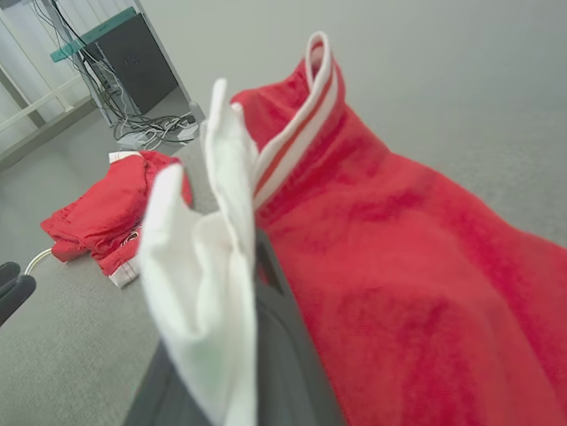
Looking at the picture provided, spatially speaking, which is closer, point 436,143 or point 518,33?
point 436,143

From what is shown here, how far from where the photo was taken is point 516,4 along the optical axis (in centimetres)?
49.2

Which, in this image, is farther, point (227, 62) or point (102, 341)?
point (227, 62)

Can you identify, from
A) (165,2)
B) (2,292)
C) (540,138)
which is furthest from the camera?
(165,2)

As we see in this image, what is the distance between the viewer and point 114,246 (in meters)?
0.318

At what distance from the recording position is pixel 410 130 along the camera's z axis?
1.140ft

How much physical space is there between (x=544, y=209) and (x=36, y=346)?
36.6 centimetres

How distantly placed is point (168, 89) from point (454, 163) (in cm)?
220.7

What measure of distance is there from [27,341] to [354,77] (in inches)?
25.61

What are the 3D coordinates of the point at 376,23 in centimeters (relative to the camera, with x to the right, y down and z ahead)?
(14.7, -30.4, 61.4)

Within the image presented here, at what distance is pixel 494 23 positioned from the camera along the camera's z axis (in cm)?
52.1

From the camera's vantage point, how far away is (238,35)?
0.806 metres

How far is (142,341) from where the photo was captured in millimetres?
237

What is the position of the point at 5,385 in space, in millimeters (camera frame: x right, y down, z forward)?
(-213, 133, 255)

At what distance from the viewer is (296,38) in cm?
72.3

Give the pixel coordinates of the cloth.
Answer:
(437, 291)

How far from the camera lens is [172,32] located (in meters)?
0.924

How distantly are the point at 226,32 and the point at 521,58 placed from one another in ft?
1.863
